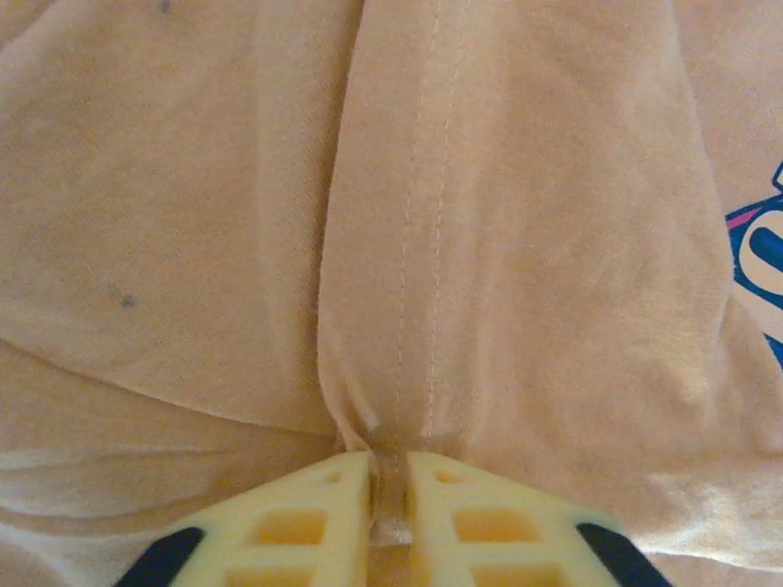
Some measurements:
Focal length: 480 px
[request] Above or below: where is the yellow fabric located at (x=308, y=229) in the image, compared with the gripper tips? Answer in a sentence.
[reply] In the image, the yellow fabric located at (x=308, y=229) is above the gripper tips.
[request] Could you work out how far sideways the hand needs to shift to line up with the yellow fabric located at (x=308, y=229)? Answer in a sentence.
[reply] In the left-right direction, the yellow fabric is displaced from the claw by 15 mm left.
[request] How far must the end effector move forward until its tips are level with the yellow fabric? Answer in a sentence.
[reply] Ignoring sideways offset, the yellow fabric is ahead of the fingertips along the gripper's pointing direction by 17 mm.
